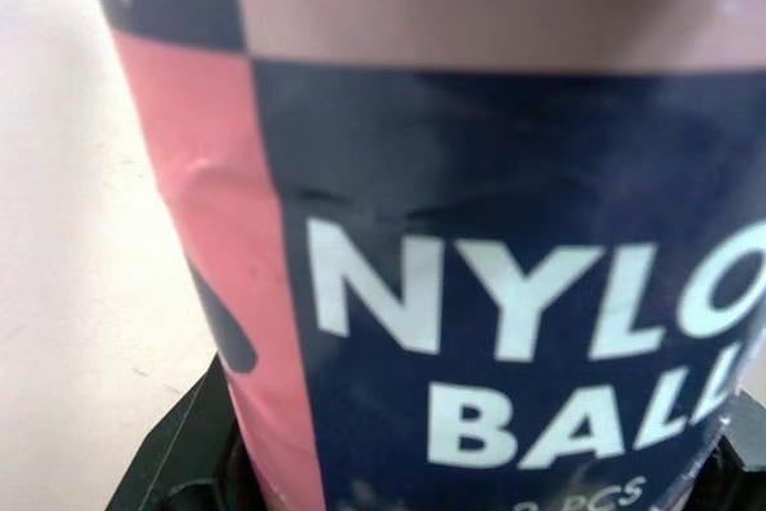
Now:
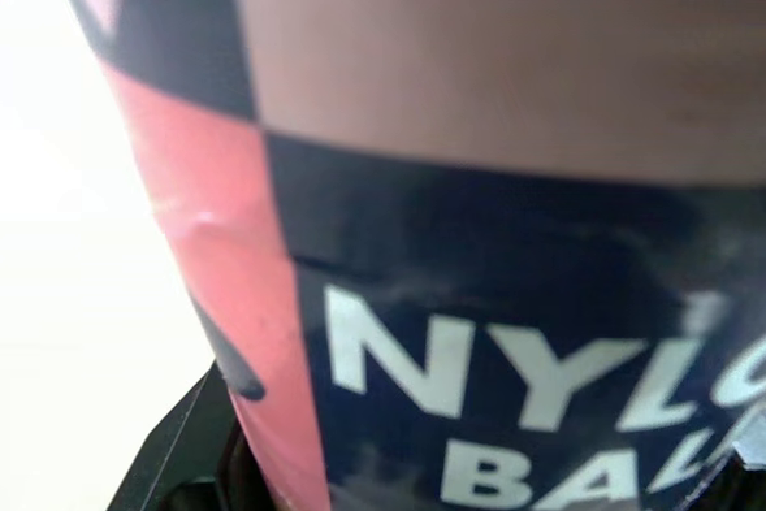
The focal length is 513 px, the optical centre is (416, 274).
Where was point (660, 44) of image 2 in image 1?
out of view
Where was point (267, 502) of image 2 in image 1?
on the gripper
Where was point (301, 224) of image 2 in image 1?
moved
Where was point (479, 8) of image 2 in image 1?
out of view
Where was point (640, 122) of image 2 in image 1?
out of view
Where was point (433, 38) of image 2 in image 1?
out of view
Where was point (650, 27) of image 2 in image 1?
out of view
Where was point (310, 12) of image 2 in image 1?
out of view
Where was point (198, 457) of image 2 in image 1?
on the gripper
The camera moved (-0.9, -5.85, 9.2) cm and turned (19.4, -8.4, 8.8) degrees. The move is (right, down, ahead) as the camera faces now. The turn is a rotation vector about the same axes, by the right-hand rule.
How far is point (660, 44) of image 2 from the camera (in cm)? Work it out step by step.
Same point in image 1: out of view, so can't triangulate
Depth by eye ≈ 3.2 cm
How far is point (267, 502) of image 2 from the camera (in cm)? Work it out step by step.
Same point in image 1: it moves with the camera, so can't triangulate
Depth by eye ≈ 6.8 cm
